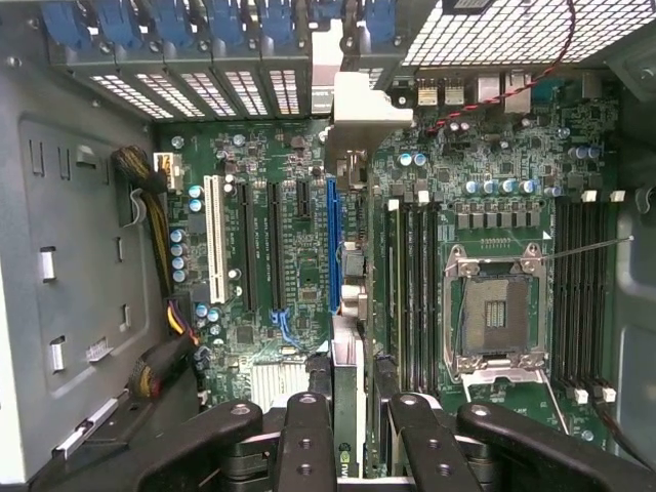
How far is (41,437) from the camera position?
15.5 centimetres

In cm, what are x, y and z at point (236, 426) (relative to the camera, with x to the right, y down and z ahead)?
(-2.1, 4.1, 9.3)

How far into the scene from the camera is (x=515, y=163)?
0.286 meters

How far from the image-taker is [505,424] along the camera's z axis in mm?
95

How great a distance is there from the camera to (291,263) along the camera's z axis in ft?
0.937

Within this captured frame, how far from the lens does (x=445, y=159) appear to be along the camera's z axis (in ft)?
0.930

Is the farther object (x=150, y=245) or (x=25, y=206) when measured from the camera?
(x=150, y=245)

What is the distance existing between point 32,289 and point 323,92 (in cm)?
16.7

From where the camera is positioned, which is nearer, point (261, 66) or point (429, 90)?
point (261, 66)

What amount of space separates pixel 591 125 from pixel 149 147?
0.310m

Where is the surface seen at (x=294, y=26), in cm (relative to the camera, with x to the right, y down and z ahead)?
(-1.3, -9.3, 16.6)

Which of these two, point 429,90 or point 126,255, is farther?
point 429,90

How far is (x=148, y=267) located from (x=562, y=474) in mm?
247

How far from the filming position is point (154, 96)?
0.702 ft

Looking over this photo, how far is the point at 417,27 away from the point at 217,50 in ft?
0.301

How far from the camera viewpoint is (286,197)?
0.281 m

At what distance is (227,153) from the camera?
0.908ft

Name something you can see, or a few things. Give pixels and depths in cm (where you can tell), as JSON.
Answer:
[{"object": "open processor socket", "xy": [497, 313], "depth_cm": 29.4}, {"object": "gpu", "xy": [349, 297]}]
